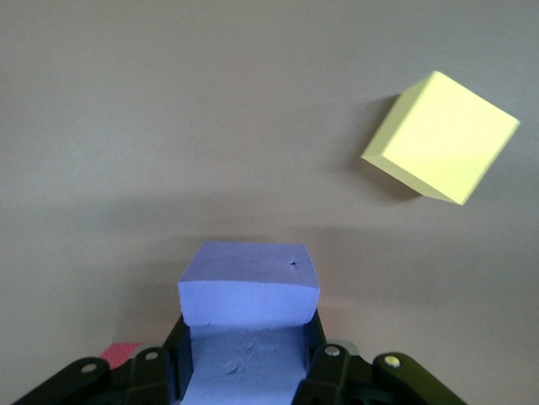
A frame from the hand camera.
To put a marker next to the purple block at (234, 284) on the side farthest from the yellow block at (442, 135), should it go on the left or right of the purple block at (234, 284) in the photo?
left

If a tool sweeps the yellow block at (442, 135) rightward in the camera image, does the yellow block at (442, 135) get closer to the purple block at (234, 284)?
no

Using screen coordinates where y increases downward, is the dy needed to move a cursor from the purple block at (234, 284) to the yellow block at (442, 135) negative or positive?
negative

